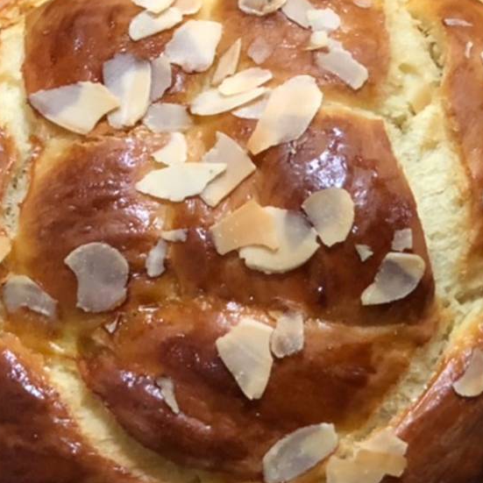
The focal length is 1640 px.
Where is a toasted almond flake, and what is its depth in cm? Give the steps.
Location: (75, 105)
Edge pixels: (31, 105), (117, 105)
Size in the image = 117 − 31 = 86 px
Physical size ≈ 1.9 cm
Depth = focal length × physical size / size in the image = 1640 × 1.9 / 86 = 36.2 cm
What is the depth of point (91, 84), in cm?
36.6
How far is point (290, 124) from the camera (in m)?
0.359
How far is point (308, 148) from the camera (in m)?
0.356
